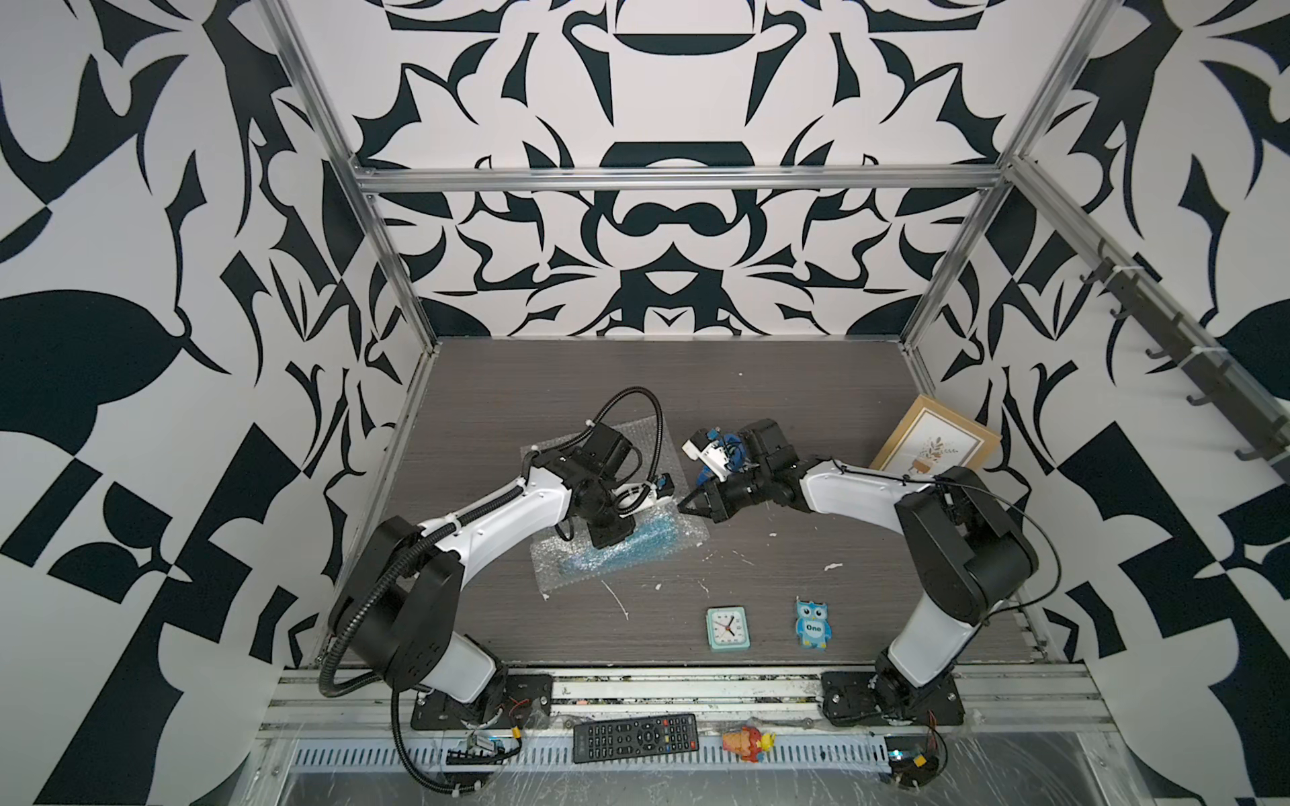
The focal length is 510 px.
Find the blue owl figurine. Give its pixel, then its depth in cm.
(813, 626), 81.1 cm
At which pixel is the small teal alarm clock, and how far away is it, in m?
(727, 624), 0.806 m
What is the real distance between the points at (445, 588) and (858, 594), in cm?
70.9
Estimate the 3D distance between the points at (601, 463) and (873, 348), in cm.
84.9
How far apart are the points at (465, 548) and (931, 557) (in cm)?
44.5
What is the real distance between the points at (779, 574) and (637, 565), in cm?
24.5
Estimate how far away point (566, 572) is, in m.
0.839
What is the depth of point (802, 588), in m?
0.864
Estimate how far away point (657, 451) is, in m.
0.774
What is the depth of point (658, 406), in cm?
77.0
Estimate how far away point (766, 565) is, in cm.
89.9
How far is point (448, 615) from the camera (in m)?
0.447
